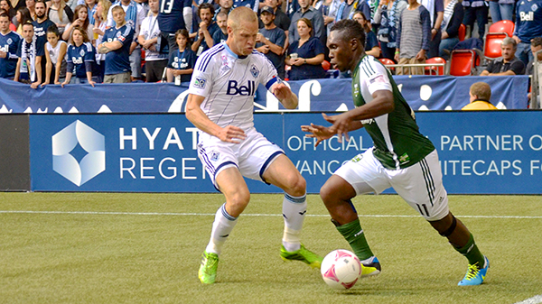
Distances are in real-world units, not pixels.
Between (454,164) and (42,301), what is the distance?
6750 millimetres

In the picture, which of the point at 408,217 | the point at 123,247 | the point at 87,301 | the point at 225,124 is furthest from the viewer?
the point at 408,217

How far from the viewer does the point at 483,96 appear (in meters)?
10.5

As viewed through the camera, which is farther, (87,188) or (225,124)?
(87,188)

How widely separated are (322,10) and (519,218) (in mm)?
7710

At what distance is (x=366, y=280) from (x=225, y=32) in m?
8.97

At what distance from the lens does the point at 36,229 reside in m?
7.97

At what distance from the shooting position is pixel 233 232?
25.1 ft

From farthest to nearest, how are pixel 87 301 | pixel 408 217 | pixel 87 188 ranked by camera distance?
pixel 87 188, pixel 408 217, pixel 87 301

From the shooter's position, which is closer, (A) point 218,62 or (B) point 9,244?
(A) point 218,62

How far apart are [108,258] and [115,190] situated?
4902 millimetres

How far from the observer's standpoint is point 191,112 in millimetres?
5297

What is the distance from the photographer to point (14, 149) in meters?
11.3

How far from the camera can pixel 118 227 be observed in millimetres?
8047

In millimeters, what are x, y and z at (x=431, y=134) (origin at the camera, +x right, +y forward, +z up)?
(2312, 10102, 247)

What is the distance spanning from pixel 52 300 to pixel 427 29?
385 inches

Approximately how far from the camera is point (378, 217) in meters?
8.52

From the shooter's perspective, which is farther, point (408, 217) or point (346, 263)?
point (408, 217)

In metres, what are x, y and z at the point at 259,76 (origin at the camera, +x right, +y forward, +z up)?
(-0.09, 5.70, 0.62)

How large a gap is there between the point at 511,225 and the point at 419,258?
87.4 inches

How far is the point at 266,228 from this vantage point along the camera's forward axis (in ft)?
25.7

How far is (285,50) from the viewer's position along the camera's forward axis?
13.4 m

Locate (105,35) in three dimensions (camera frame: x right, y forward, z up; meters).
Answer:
(-3.47, 14.66, 2.44)
